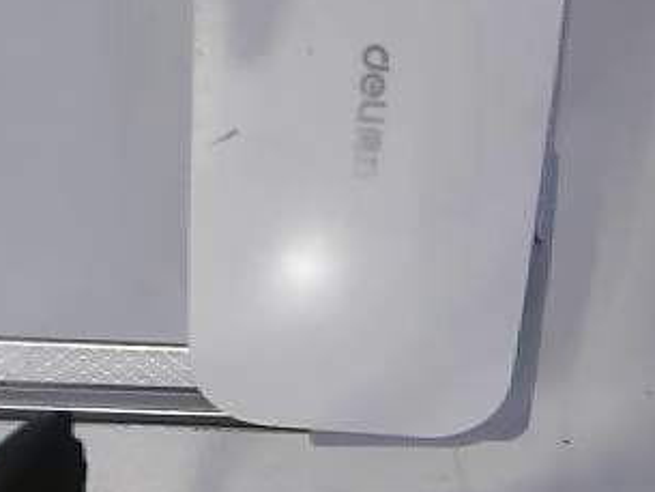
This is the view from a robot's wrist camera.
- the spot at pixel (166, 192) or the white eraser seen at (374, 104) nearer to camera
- the white eraser seen at (374, 104)
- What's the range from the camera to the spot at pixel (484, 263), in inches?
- around 7.5 in
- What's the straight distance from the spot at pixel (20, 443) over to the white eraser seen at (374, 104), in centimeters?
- around 9.3 cm
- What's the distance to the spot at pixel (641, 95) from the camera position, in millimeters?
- around 224 mm
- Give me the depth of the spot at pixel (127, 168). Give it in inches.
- around 8.7 in
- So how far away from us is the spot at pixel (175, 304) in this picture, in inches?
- around 9.1 in
